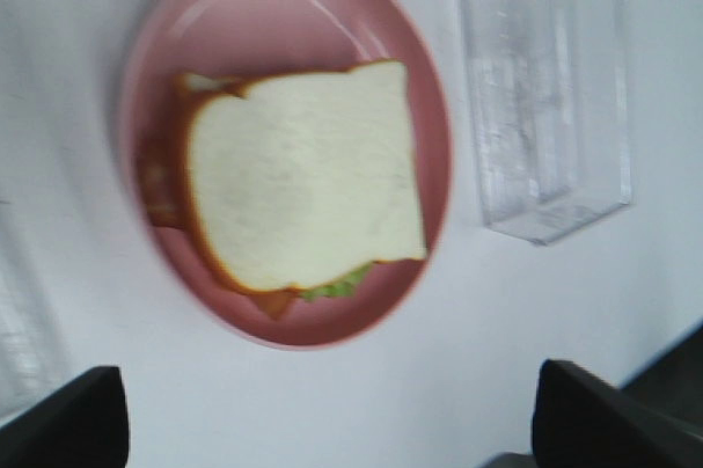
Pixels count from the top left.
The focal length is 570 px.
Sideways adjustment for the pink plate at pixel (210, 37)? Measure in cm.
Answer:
Left by 5.7cm.
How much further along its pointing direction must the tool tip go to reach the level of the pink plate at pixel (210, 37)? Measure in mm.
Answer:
204mm.
